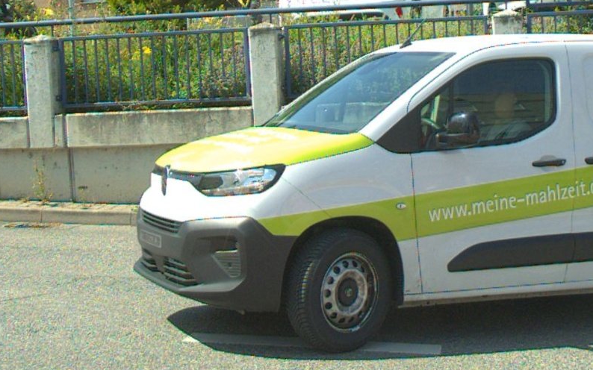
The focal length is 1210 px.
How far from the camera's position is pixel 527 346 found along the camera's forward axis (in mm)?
7182

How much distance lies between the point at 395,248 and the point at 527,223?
91 cm

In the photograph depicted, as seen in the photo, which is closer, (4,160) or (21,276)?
(21,276)

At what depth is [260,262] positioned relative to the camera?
690 centimetres

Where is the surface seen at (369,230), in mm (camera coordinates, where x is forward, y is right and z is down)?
(7051, 425, 251)

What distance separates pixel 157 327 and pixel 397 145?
187 cm

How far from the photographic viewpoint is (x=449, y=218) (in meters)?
7.12

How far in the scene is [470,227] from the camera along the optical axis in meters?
7.23

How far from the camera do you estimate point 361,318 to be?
694cm

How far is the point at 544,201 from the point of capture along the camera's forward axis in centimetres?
740

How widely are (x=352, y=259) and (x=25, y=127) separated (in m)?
7.29

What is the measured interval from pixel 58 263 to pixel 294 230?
148 inches

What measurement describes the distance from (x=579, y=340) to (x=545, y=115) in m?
1.38

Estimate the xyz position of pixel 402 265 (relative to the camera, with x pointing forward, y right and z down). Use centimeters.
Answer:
(717, 63, 45)

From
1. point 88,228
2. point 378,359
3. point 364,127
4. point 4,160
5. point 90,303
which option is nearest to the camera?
point 378,359

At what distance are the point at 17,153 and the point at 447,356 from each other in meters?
7.83

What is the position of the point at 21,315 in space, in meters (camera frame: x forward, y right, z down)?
(7.83, -1.76, 0.79)

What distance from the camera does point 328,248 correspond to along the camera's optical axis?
6948 mm

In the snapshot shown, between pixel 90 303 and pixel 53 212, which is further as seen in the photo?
pixel 53 212

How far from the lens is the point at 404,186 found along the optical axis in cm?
705

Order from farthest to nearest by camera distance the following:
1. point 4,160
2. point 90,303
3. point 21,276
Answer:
point 4,160 > point 21,276 > point 90,303

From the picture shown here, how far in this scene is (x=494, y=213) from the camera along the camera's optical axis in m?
7.28

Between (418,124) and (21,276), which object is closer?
(418,124)
